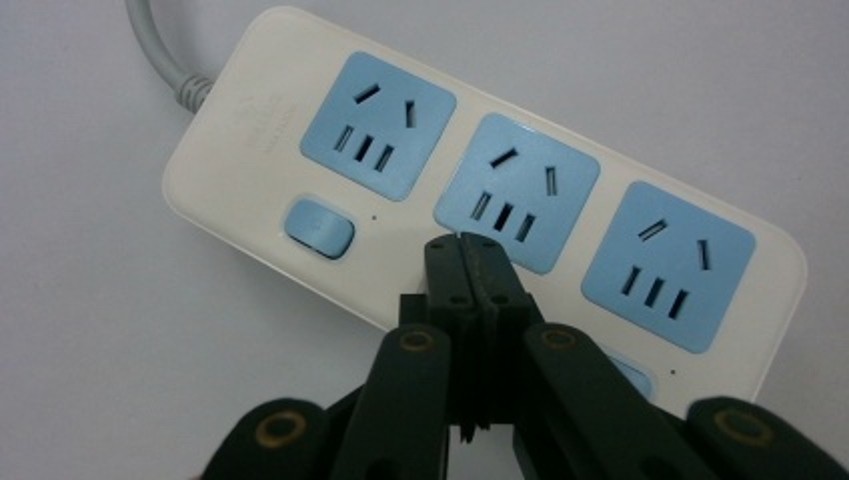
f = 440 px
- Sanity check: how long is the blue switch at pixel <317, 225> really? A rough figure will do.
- 0.02 m end to end.
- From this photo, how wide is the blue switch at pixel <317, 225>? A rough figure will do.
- Around 0.01 m, I'd say.
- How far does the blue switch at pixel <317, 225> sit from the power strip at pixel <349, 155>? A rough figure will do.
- Approximately 0.02 m.
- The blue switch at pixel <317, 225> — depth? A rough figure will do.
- Approximately 0.12 m.
